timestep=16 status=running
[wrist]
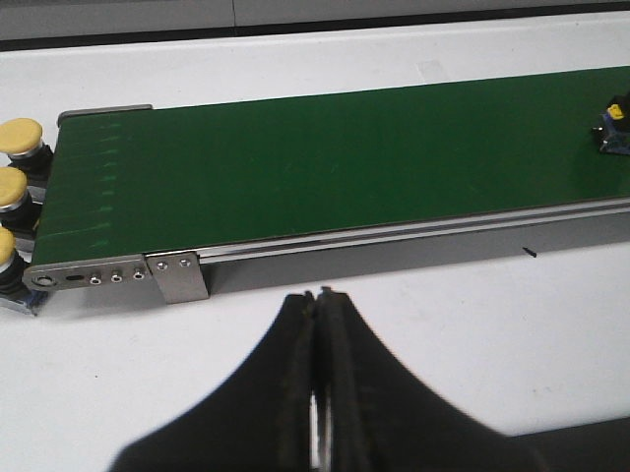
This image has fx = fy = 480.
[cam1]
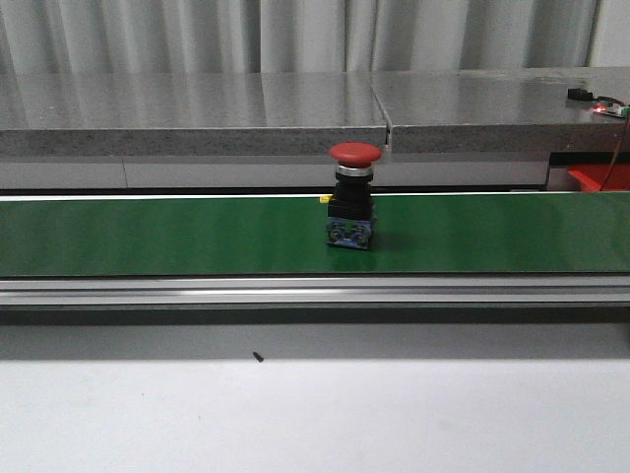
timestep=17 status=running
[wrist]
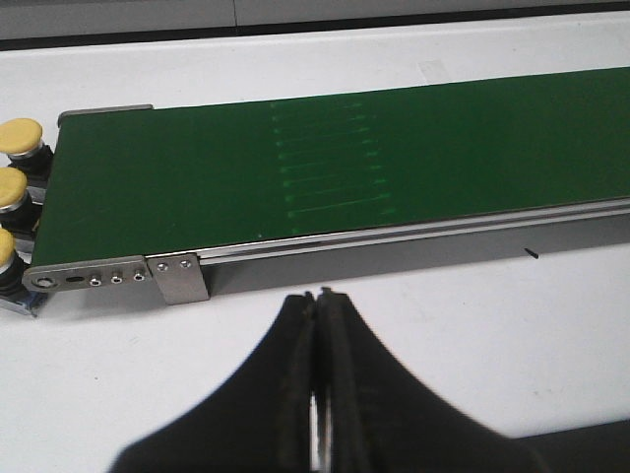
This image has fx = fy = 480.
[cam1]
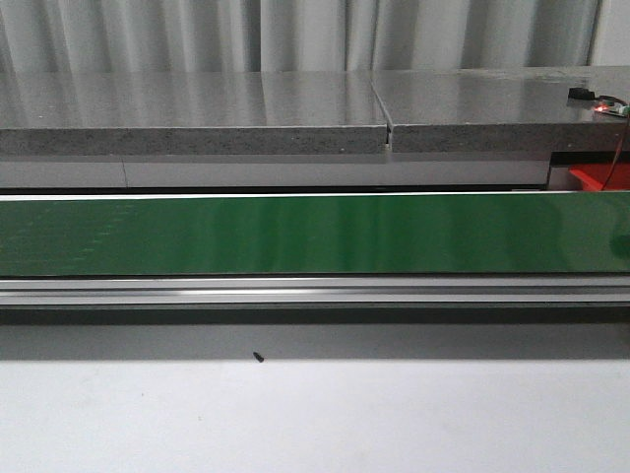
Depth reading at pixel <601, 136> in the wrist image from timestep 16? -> 415 mm
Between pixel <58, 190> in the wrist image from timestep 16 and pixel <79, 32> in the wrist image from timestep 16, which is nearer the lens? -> Pixel <58, 190> in the wrist image from timestep 16
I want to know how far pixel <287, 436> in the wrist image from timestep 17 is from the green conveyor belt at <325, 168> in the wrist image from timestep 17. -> 337 mm
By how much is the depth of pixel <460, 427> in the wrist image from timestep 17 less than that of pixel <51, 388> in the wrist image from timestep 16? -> 291 mm
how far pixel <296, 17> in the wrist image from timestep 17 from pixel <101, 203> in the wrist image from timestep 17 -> 372 mm
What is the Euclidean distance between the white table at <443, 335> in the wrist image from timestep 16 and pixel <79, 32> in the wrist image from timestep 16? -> 532 mm
